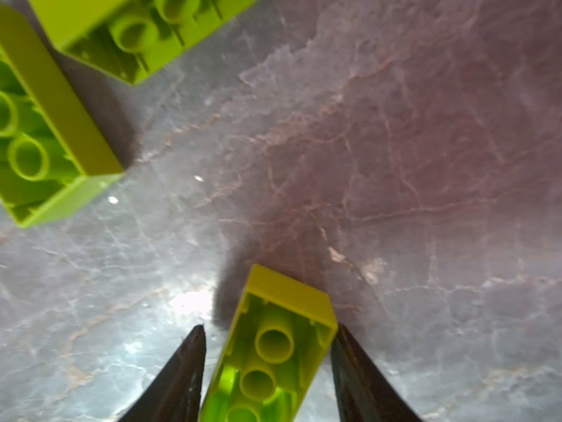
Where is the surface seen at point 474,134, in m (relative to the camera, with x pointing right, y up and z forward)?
(0.068, 0.025, 0.088)

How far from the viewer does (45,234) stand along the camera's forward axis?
0.10m

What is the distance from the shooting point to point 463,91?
0.09 metres

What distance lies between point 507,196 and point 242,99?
102 millimetres

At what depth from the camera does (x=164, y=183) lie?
9.3 cm

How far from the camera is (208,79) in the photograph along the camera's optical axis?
8.6 centimetres

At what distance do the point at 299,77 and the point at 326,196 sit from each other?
42 millimetres

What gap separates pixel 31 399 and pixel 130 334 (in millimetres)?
70

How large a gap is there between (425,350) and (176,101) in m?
0.14

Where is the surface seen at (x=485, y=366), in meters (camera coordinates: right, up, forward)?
(0.084, -0.060, 0.105)

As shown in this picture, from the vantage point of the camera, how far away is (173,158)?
3.60 inches

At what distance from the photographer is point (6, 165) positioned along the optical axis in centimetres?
7.4

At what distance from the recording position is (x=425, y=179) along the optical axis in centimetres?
9.1

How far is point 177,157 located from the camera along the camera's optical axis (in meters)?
0.09

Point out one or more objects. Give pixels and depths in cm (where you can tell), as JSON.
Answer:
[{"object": "worktop", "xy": [444, 183], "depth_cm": 9.1}, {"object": "lime brick", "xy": [275, 347]}]
